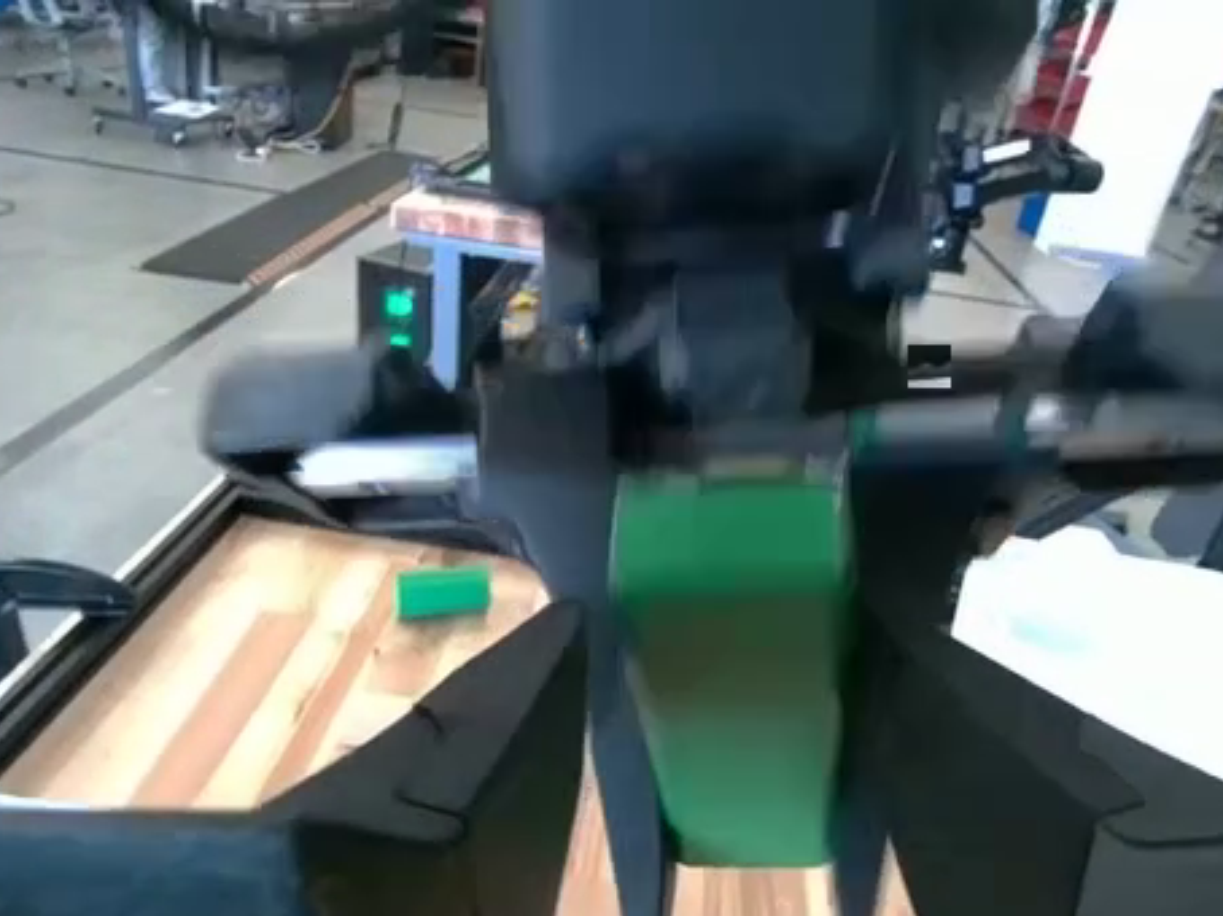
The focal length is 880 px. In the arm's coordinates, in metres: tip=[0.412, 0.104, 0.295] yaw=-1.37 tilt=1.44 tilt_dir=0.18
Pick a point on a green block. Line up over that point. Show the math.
Green block: at (731, 548)
Spot straight below the gripper: (709, 782)
Gap right in the image ≈ -0.003 m
Gap up in the image ≈ -0.006 m, after correcting for the viewing angle (in raw pixels, the point is above the landing spot)
Image right, in the arm's axes = (cos(yaw), sin(yaw)) = (cos(-1.37), sin(-1.37)) = (0.199, -0.980)
Image up, in the arm's axes = (-sin(yaw), cos(yaw)) = (0.980, 0.199)
Move = gap right × image right + gap up × image up = -0.003 × (0.199, -0.980) + (-0.006) × (0.980, 0.199) = (-0.006, 0.002) m
Target = tip + move = (0.412, 0.104) + (-0.006, 0.002) = (0.406, 0.106) m
Length of the move = √((-0.006)² + 0.002²) = 0.006 m
Lined up already (within 0.02 m)? 0.006 < 0.02, so yes
